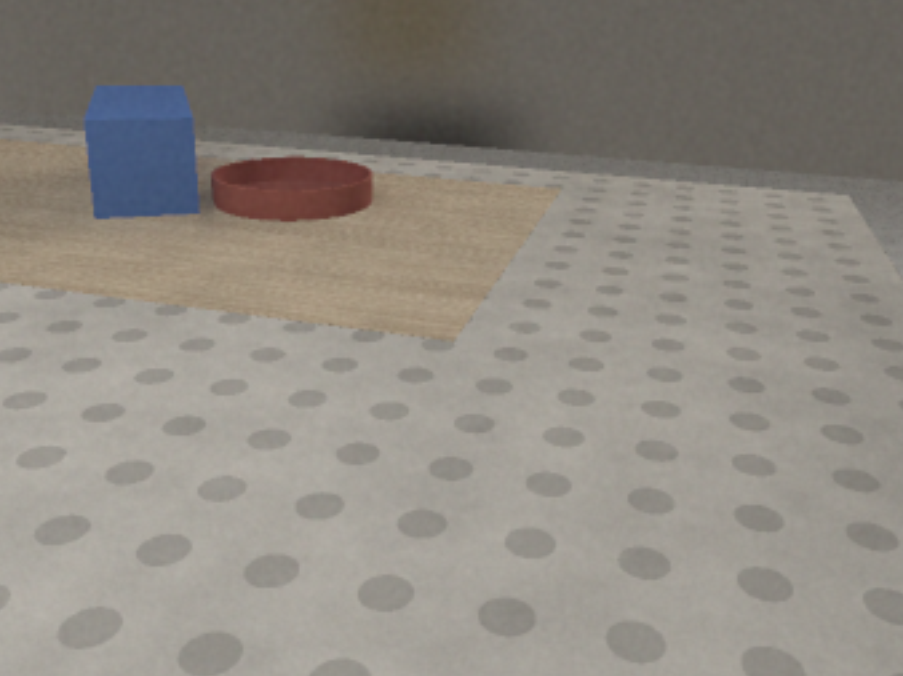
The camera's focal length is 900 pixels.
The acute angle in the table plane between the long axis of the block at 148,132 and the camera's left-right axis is 72°.
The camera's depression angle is 23°.
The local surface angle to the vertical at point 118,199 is 0°.
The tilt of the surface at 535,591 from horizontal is 0°.
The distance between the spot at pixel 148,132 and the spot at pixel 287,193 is 0.091 m.
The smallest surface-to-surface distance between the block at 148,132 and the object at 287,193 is 0.009 m.
